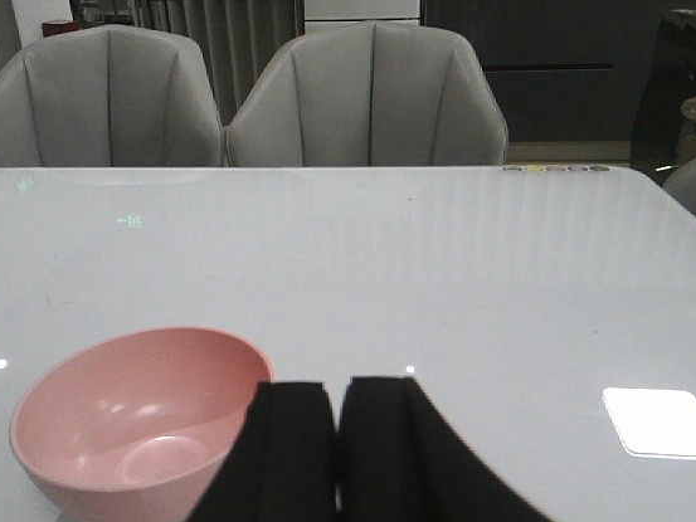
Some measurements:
Where along the depth axis is the point at (x=1, y=288), counting from the camera?
Options: 33 cm | 97 cm | 19 cm | 57 cm
57 cm
What's the distance from my viewpoint to the point at (x=305, y=262)?
Options: 60 cm | 33 cm | 18 cm | 110 cm
60 cm
how far apart the point at (x=91, y=102) and the point at (x=296, y=72)
Options: 21 cm | 40 cm
40 cm
